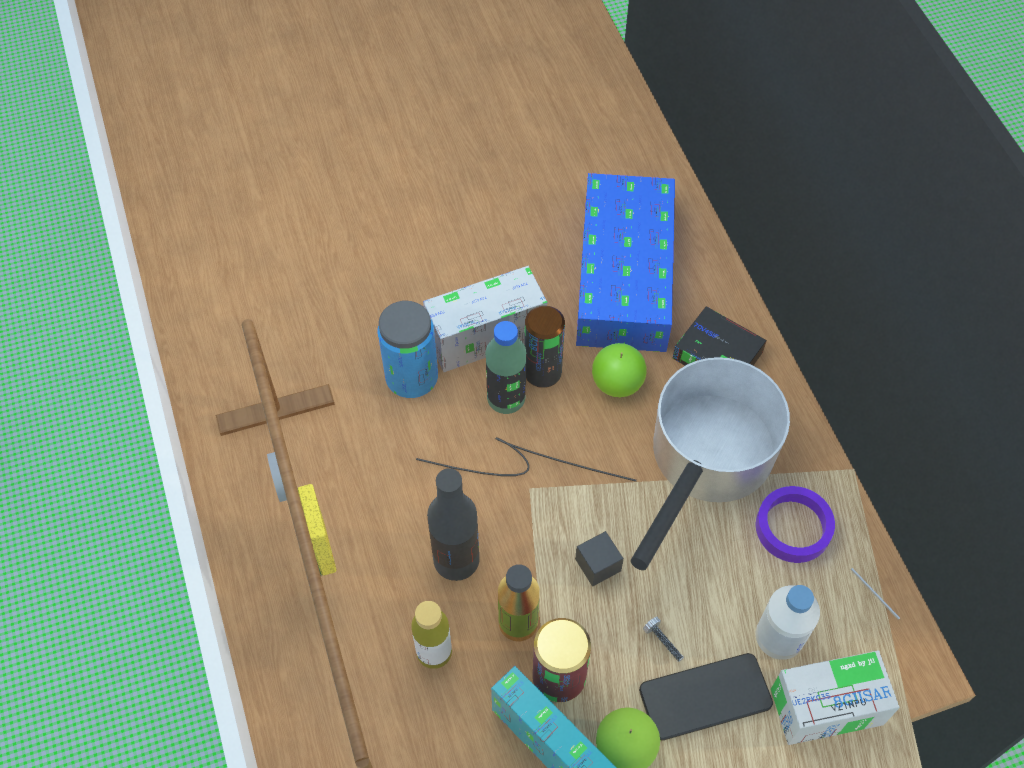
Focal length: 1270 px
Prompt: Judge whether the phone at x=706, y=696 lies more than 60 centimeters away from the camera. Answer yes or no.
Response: Yes.

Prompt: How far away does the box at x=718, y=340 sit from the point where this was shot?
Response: 177 centimeters.

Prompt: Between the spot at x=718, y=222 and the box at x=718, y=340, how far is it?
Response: 24 centimeters.

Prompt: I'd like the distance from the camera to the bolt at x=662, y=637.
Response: 157 centimeters.

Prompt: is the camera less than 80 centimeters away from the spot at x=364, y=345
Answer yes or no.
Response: No.

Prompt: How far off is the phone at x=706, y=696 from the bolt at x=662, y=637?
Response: 9 centimeters.

